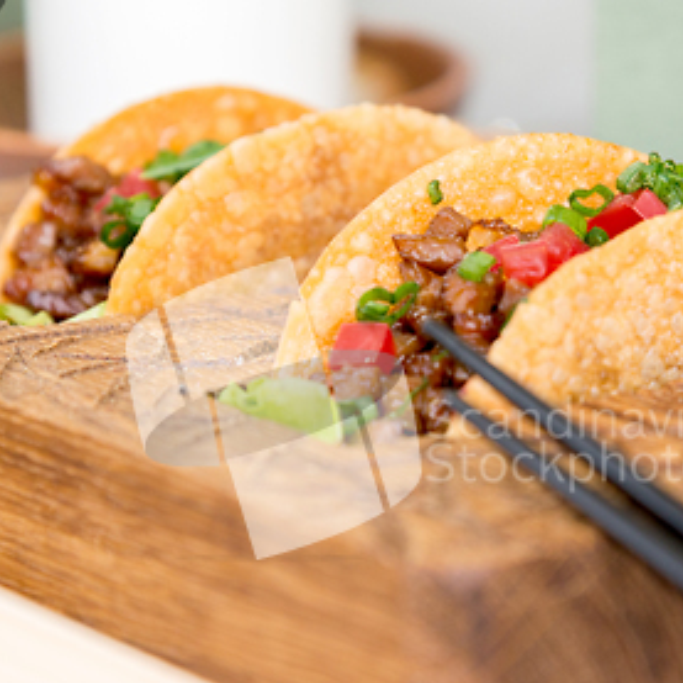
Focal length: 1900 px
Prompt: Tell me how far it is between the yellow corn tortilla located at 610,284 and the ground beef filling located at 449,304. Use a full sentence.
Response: distance from the yellow corn tortilla located at 610,284 to the ground beef filling located at 449,304 is roughly 3.4 centimeters

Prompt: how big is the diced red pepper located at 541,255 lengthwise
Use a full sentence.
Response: The maximum extent of the diced red pepper located at 541,255 is roughly 1.6 centimeters.

